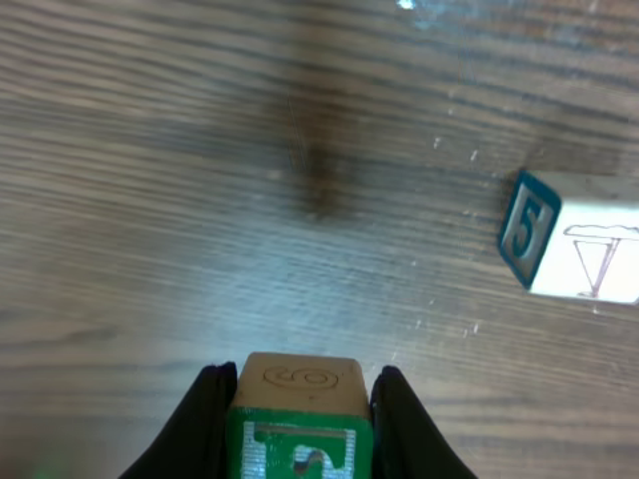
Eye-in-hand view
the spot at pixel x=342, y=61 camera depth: 131 mm
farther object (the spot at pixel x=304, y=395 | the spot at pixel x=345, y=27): The spot at pixel x=345, y=27
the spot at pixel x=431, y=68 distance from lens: 132 mm
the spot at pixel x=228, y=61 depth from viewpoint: 131 mm
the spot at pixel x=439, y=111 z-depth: 137 mm
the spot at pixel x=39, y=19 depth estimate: 127 mm
